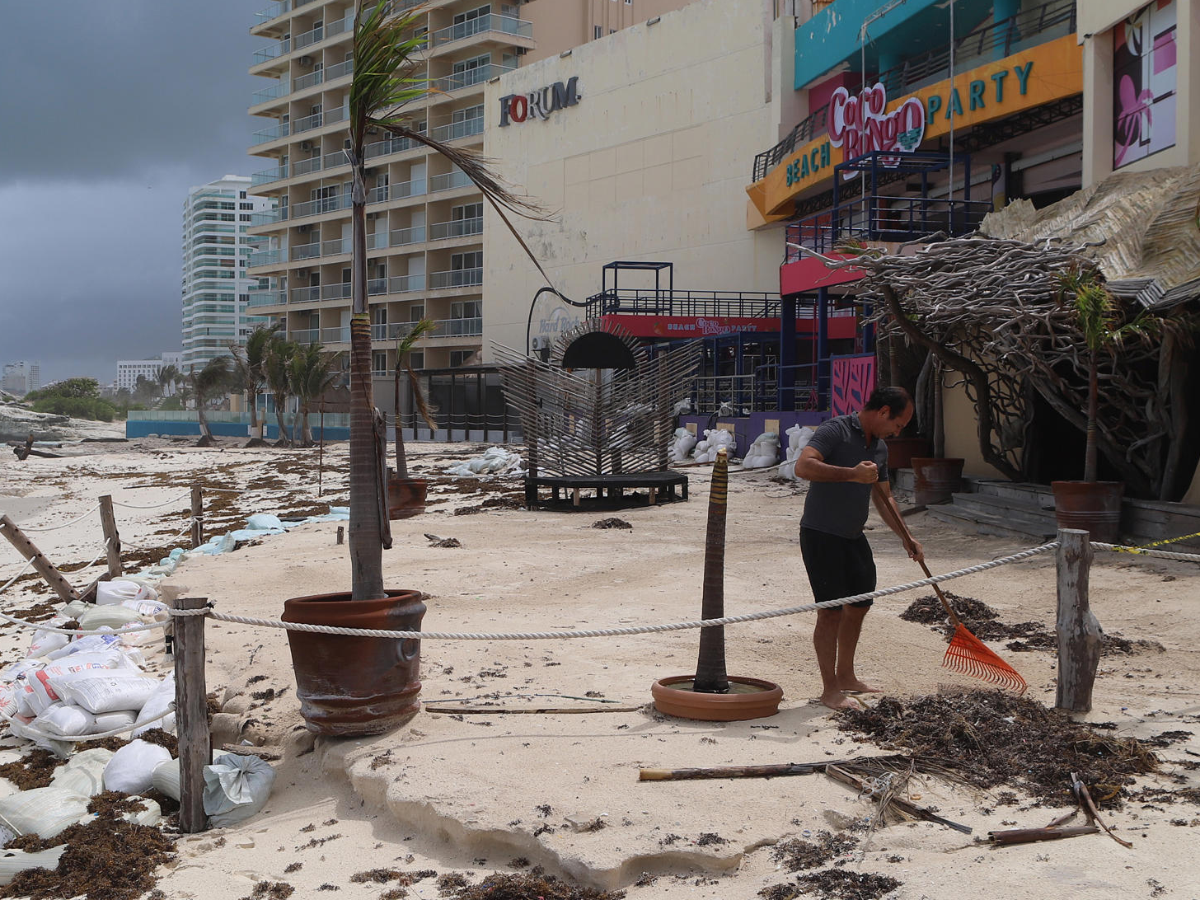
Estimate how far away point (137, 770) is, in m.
5.289
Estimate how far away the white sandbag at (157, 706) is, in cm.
634.0
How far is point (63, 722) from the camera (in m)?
6.062
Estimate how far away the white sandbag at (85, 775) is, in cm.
538.3
